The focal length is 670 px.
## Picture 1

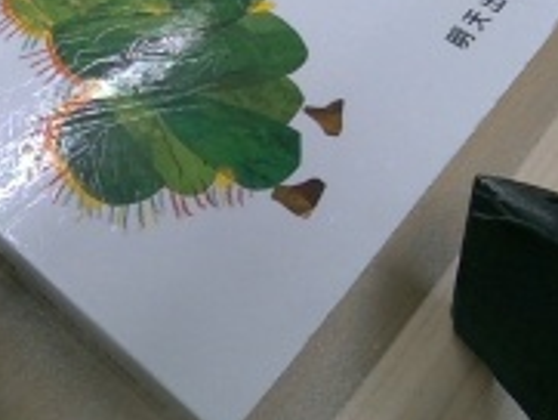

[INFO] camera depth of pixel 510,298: 9.0 centimetres.
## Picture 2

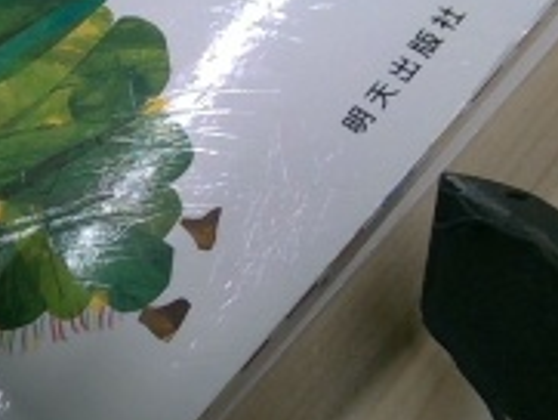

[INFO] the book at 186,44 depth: 10.2 centimetres.
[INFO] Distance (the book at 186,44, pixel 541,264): 5.7 centimetres.
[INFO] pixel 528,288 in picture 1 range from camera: 8.7 centimetres.
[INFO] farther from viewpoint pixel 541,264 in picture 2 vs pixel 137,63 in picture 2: Pixel 137,63 in picture 2.
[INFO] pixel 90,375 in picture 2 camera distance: 8.6 centimetres.
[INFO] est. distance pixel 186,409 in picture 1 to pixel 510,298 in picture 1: 4.2 centimetres.
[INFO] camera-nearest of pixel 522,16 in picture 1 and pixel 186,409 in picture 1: Pixel 186,409 in picture 1.
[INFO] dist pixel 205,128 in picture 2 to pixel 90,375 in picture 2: 3.8 centimetres.
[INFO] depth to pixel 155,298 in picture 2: 8.9 centimetres.
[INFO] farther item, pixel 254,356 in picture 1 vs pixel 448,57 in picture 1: Pixel 448,57 in picture 1.
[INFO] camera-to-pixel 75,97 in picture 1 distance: 9.5 centimetres.
